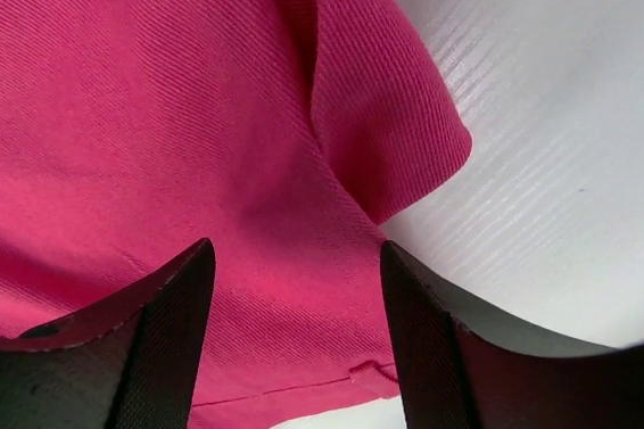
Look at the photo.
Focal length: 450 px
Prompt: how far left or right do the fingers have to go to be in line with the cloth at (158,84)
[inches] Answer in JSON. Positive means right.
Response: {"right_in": -1.6}

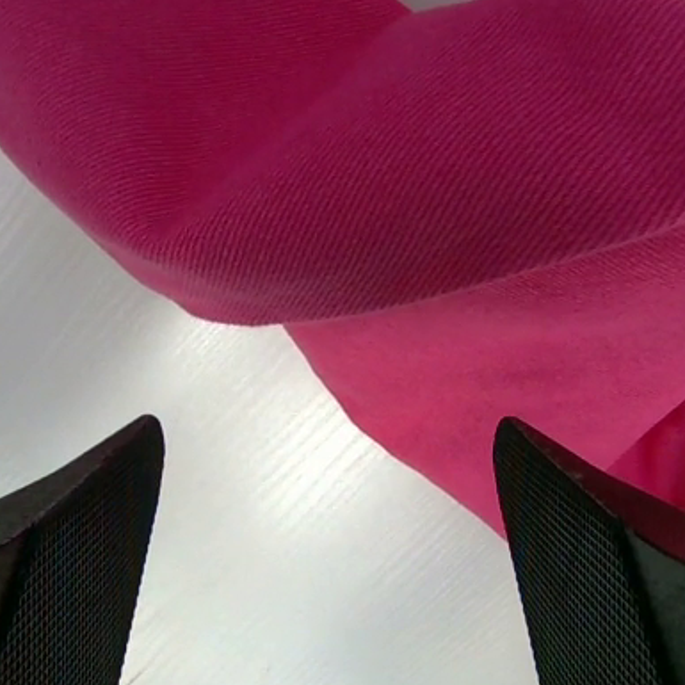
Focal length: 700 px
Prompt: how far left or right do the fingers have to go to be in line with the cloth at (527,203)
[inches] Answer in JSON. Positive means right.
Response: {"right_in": 1.2}

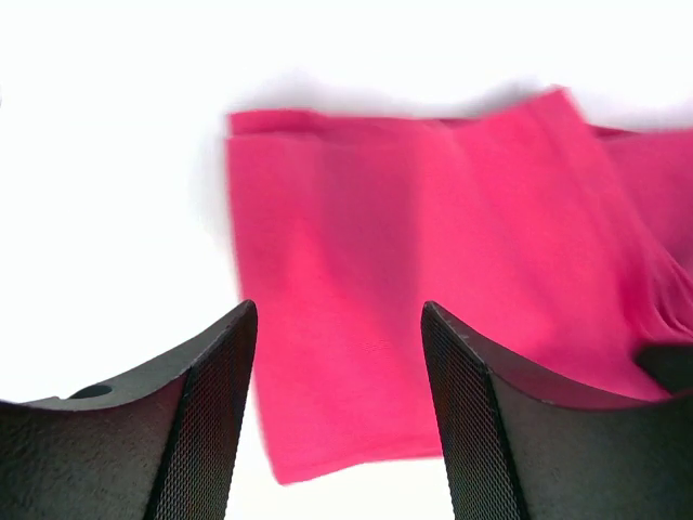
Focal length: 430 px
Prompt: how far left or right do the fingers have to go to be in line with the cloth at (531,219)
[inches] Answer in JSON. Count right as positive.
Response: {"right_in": 4.6}

